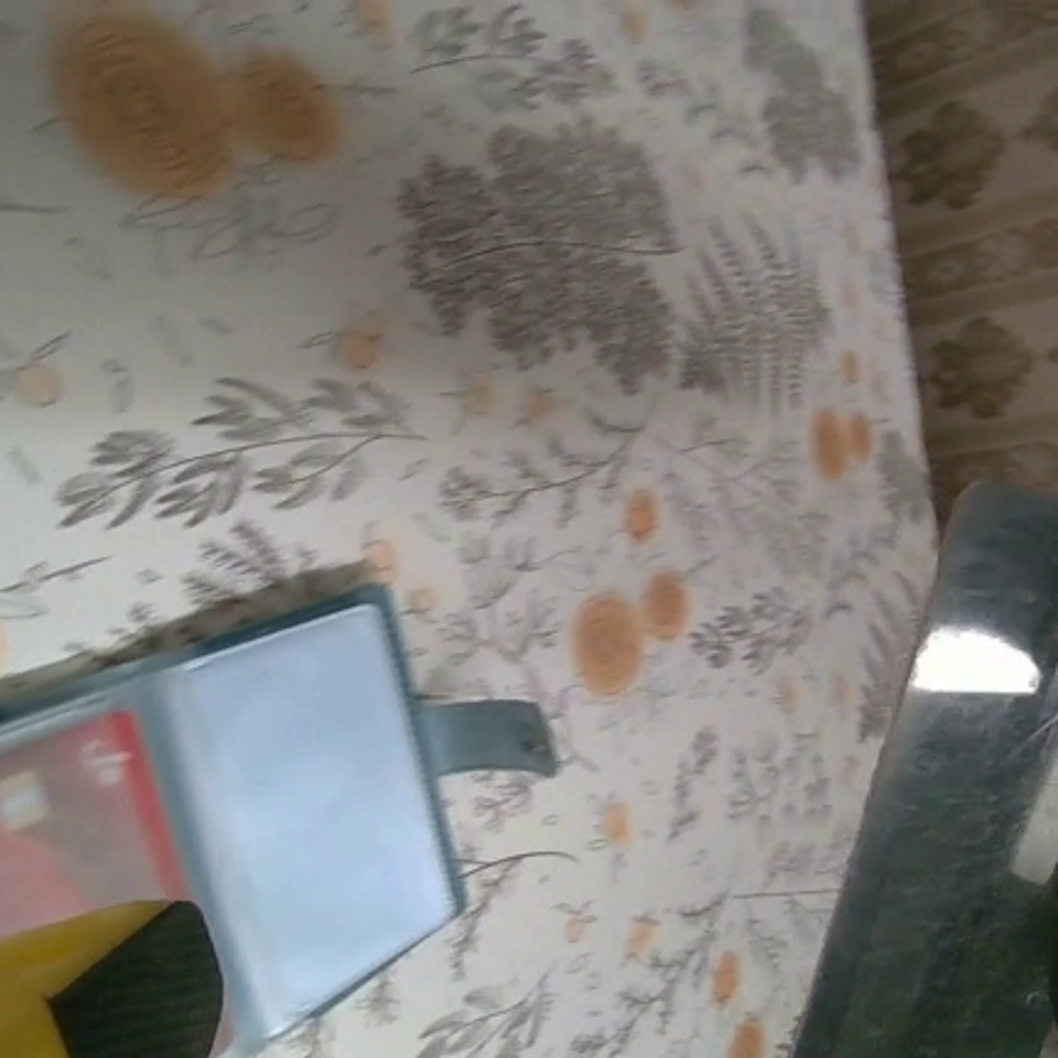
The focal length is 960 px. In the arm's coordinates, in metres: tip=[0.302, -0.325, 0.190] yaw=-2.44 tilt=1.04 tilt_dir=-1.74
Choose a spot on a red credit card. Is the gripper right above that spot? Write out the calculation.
Red credit card: at (42, 833)
Going straight down, the gripper lands at: (3, 837)
Gap right in the picture ≈ 0.008 m
Gap up in the picture ≈ 0.000 m
Picture right, in the arm's axes = (cos(yaw), sin(yaw)) = (cos(-2.44), sin(-2.44)) = (-0.764, -0.645)
Picture up, in the arm's axes = (-sin(yaw), cos(yaw)) = (0.645, -0.764)
Move = gap right · picture right + gap up · picture up = 0.008 · (-0.764, -0.645) + 0.000 · (0.645, -0.764) = (-0.006, -0.005) m
New position = tip + move = (0.302, -0.325) + (-0.006, -0.005) = (0.296, -0.330) m
Length of the move = √((-0.006)² + (-0.005)²) = 0.008 m
Lined up (within 0.02 m)? 0.008 < 0.02, so yes
